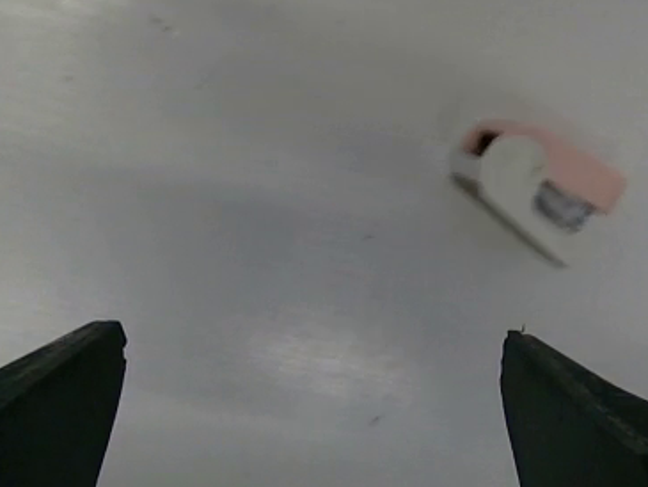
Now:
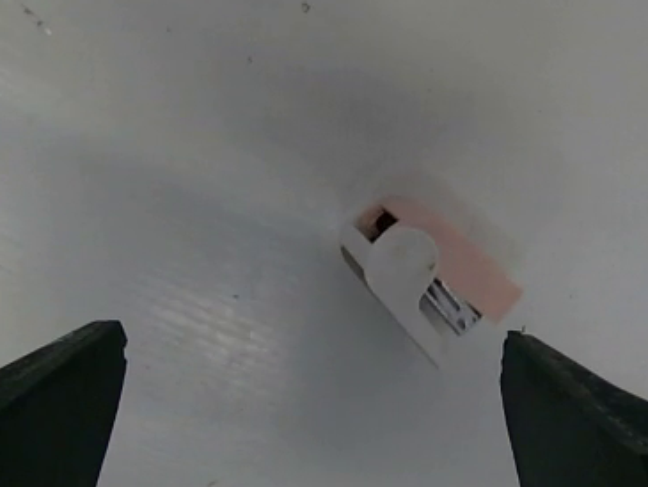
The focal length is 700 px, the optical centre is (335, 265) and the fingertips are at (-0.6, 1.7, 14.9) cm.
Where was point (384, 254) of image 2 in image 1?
[493, 165]
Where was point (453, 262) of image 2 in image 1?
[558, 161]
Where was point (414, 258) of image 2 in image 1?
[523, 163]
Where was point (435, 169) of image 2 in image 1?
[524, 85]
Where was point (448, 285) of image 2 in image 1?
[557, 183]
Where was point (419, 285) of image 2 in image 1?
[532, 187]
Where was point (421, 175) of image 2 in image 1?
[512, 92]
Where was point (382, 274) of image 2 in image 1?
[497, 184]
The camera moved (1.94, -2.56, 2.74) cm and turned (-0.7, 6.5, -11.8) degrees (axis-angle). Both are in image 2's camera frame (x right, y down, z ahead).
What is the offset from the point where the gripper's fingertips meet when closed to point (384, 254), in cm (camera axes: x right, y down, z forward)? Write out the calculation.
In image 1: (493, 165)
Lens distortion: small
Corrected for the turn = (493, 165) rotated by (0.7, -6.5, 11.8) degrees = (430, 184)
Shift in y = 184 − 254 = -70 px
Pixels from centre = 184 − 265 = -81 px
Depth = (focal length × move down − pixels from centre × move ahead) ÷ shift = (700 × (-2.56) − (-81) × 2.74) ÷ (-70) = (-1792 − (-221.94)) ÷ (-70) = -1570.06 ÷ (-70) = 22.4 cm
Right of the camera = (x − centre x) × depth ÷ focal length = (384 − 335) × 22.4 ÷ 700 = 1.6 cm
Down from the camera = (y − centre y) × depth ÷ focal length = (254 − 265) × 22.4 ÷ 700 = -0.4 cm
Offset = (right, down, depth) − fingertips = (1.6, -0.4, 22.4) − (-0.6, 1.7, 14.9) = (2.2, -2.1, 7.5) cm
Between the fingers? no
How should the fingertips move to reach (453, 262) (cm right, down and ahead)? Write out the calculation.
In image 1: (558, 161)
Lens distortion: small
Corrected for the turn = (558, 161) rotated by (0.7, -6.5, 11.8) degrees = (491, 194)
Shift in y = 194 − 262 = -68 px
Pixels from centre = 194 − 265 = -71 px
Depth = (focal length × move down − pixels from centre × move ahead) ÷ shift = (700 × (-2.56) − (-71) × 2.74) ÷ (-68) = (-1792 − (-194.54)) ÷ (-68) = -1597.46 ÷ (-68) = 23.5 cm
Right of the camera = (x − centre x) × depth ÷ focal length = (453 − 335) × 23.5 ÷ 700 = 4.0 cm
Down from the camera = (y − centre y) × depth ÷ focal length = (262 − 265) × 23.5 ÷ 700 = -0.1 cm
Offset = (right, down, depth) − fingertips = (4.0, -0.1, 23.5) − (-0.6, 1.7, 14.9) = (4.6, -1.8, 8.6) cm
Between the fingers? no
